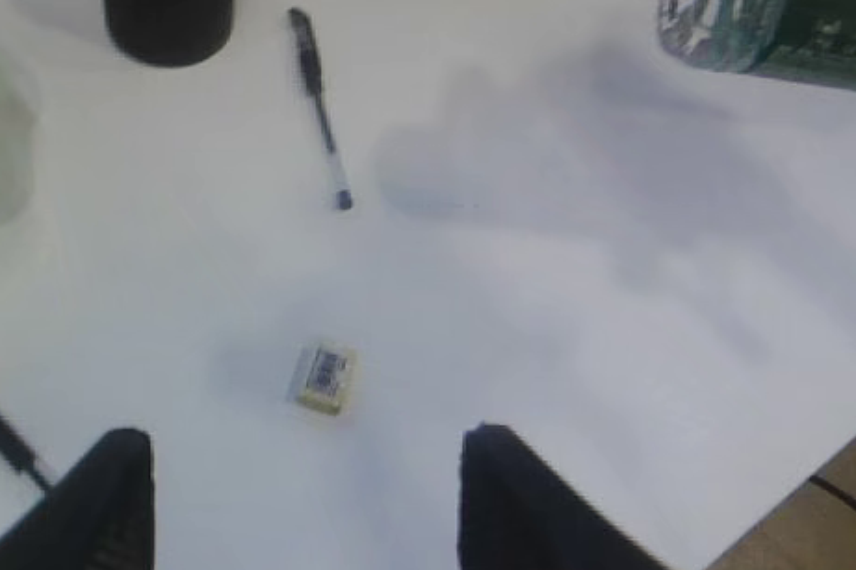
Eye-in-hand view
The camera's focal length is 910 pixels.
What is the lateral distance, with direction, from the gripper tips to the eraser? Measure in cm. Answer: right: 1.1
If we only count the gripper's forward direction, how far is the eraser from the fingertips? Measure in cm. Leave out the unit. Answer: 29.8
